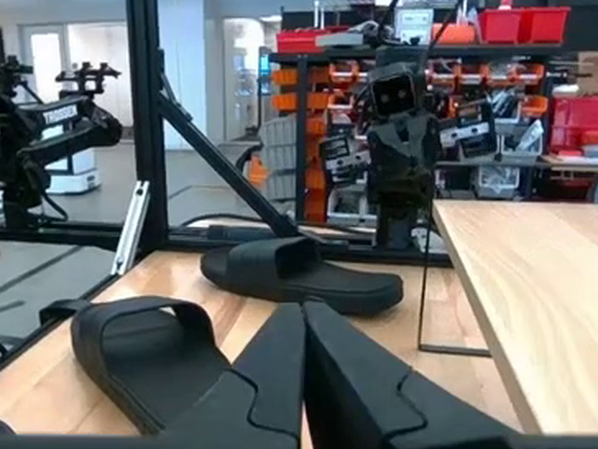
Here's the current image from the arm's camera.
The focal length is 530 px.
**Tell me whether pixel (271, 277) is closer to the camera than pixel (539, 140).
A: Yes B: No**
A

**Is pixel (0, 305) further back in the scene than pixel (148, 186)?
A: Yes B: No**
A

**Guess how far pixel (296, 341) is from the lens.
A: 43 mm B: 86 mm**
B

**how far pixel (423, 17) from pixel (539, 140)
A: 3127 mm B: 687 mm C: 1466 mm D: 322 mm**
B

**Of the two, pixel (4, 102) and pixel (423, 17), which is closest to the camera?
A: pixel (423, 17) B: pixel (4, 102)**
B

